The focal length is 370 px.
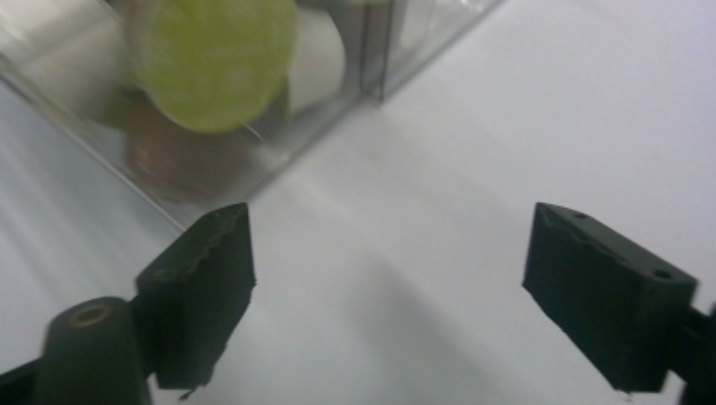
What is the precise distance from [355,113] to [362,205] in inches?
2.13

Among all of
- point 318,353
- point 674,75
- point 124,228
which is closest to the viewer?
point 318,353

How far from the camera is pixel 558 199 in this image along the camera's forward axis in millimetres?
171

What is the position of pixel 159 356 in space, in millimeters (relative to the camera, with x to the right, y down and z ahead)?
(-36, 28, 66)

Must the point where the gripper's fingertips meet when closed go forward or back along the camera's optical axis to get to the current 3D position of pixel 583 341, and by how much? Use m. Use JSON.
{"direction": "back", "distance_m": 0.035}

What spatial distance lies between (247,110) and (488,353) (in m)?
0.12

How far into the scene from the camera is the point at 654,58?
219mm

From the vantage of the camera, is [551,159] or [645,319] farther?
[551,159]

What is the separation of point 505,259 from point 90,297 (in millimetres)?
169

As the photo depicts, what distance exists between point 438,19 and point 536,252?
18.7 centimetres

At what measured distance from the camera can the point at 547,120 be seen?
0.19 meters

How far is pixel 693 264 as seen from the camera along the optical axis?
157 millimetres

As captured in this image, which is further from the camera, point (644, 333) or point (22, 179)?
point (22, 179)

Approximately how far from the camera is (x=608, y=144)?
0.614ft

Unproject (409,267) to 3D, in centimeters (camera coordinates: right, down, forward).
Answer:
(2.2, 2.7, 15.3)

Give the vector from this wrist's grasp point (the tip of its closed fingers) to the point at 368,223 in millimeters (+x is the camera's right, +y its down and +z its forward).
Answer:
(-4, 3, 49)

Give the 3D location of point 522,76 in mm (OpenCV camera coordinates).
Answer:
(94, -72, 209)

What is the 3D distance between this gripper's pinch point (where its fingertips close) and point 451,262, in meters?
0.06

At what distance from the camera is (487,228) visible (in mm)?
162

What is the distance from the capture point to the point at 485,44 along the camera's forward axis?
0.22 metres

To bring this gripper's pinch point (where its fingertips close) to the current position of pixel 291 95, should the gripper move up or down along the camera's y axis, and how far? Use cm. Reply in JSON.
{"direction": "up", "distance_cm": 4.9}

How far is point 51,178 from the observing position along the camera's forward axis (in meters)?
0.17

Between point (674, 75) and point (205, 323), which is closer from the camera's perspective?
point (205, 323)

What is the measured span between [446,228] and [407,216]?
0.058ft

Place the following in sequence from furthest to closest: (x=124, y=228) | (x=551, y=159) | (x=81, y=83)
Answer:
(x=551, y=159) > (x=124, y=228) > (x=81, y=83)

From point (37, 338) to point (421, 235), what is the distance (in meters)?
0.15

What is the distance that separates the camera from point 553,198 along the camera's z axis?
0.17 meters
